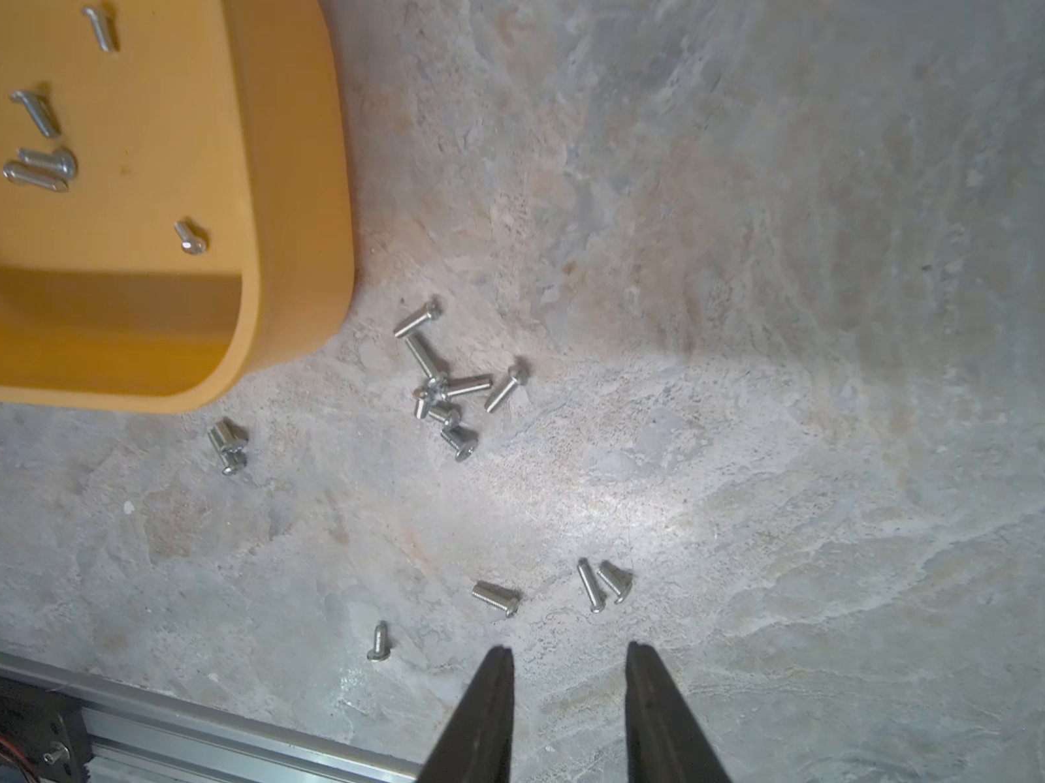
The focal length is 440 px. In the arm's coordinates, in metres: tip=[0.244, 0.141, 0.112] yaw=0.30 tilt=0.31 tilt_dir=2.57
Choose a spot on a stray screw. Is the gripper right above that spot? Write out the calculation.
Stray screw: pixel (582, 566)
Going straight down, the gripper lands at: (620, 480)
Offset right in the picture ≈ -0.017 m
Offset up in the picture ≈ -0.040 m
Picture right, in the arm's axes = (cos(yaw), sin(yaw)) = (cos(0.30), sin(0.30)) = (0.955, 0.296)
Picture up, in the arm's axes = (-sin(yaw), cos(yaw)) = (-0.296, 0.955)
Move = offset right · picture right + offset up · picture up = -0.017 · (0.955, 0.296) + (-0.040) · (-0.296, 0.955) = (-0.004, -0.043) m
Goal = tip + move = (0.244, 0.141) + (-0.004, -0.043) = (0.240, 0.098) m
Distance to move = √((-0.004)² + (-0.043)²) = 0.043 m
Lined up (within 0.02 m)? 0.043 ≥ 0.02, so no
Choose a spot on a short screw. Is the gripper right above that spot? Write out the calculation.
Short screw: pixel (490, 594)
Going straight down, the gripper lands at: (620, 480)
Offset right in the picture ≈ -0.061 m
Offset up in the picture ≈ -0.060 m
Picture right, in the arm's axes = (cos(yaw), sin(yaw)) = (cos(0.30), sin(0.30)) = (0.955, 0.296)
Picture up, in the arm's axes = (-sin(yaw), cos(yaw)) = (-0.296, 0.955)
Move = offset right · picture right + offset up · picture up = -0.061 · (0.955, 0.296) + (-0.060) · (-0.296, 0.955) = (-0.040, -0.075) m
Goal = tip + move = (0.244, 0.141) + (-0.040, -0.075) = (0.204, 0.066) m
Distance to move = √((-0.040)² + (-0.075)²) = 0.085 m
Lined up (within 0.02 m)? 0.085 ≥ 0.02, so no
